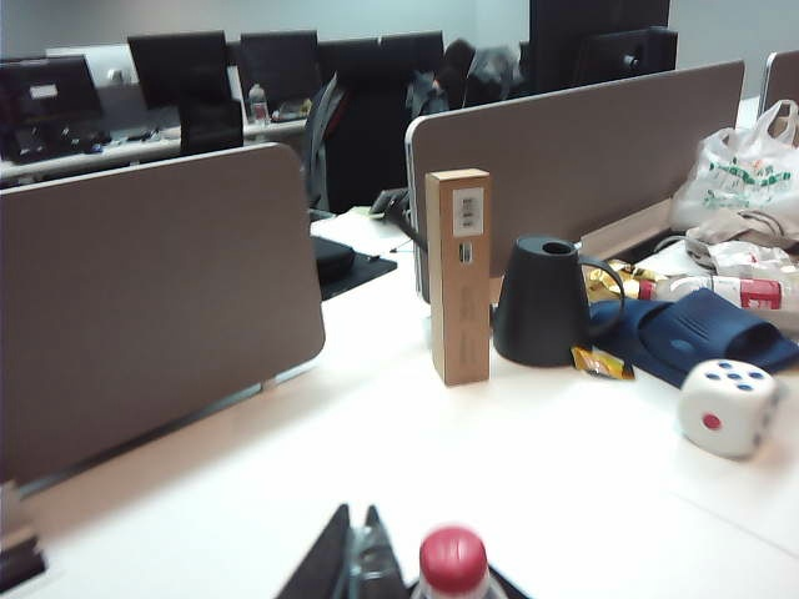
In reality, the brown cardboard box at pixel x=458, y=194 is 3.0 inches wide.
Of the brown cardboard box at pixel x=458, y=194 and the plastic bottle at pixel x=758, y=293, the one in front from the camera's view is the brown cardboard box.
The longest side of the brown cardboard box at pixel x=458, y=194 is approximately 11.6 inches.
